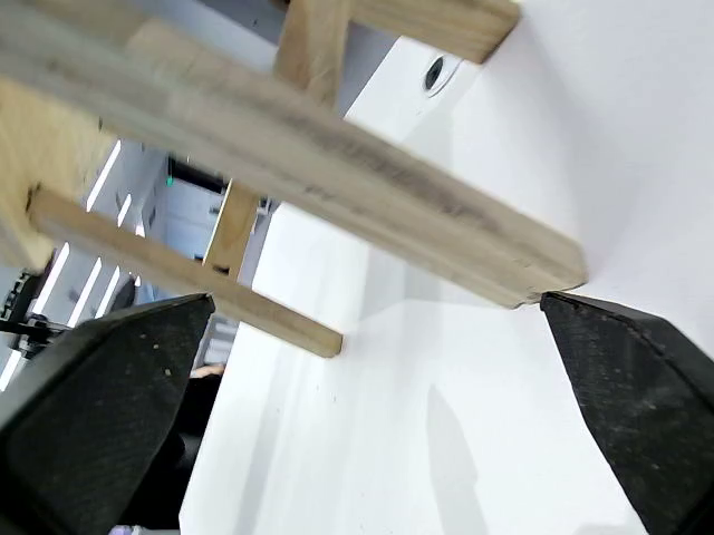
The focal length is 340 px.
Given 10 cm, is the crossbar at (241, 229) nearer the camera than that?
no

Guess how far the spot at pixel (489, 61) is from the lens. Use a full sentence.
The depth of the spot at pixel (489, 61) is 22.4 cm.

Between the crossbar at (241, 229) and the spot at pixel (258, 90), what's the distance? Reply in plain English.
Straight-line distance, the crossbar at (241, 229) to the spot at pixel (258, 90): 15.8 cm.

